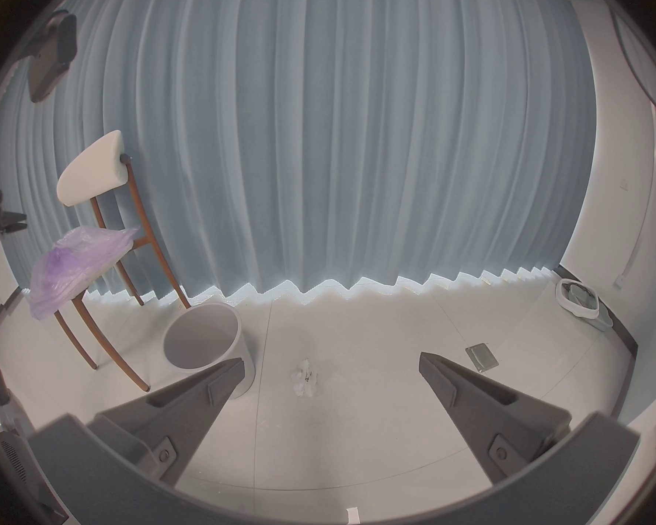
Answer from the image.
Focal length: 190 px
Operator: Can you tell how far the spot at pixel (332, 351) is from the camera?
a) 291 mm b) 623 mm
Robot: b
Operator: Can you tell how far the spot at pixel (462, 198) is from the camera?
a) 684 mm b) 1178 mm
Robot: a
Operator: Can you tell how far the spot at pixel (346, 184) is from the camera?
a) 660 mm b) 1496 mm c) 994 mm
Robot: a
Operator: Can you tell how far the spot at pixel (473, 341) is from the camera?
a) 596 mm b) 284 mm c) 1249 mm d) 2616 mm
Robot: a
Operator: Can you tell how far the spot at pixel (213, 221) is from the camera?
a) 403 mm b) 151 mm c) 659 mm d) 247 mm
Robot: c
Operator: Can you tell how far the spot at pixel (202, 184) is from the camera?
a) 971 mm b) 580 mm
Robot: b
